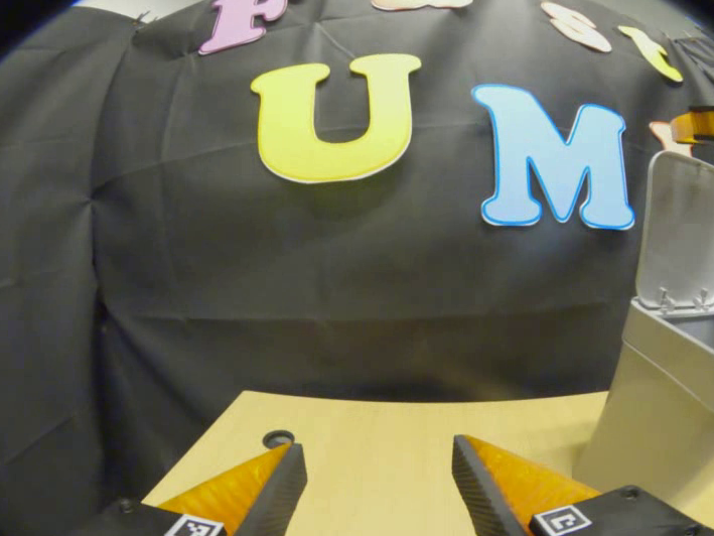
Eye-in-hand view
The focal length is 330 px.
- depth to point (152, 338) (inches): 27.6
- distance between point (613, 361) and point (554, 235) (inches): 14.3
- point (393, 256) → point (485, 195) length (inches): 8.4
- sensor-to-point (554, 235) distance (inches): 20.8
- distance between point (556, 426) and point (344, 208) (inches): 23.6
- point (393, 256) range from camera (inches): 22.9
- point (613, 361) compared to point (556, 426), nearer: point (556, 426)
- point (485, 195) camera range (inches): 21.4
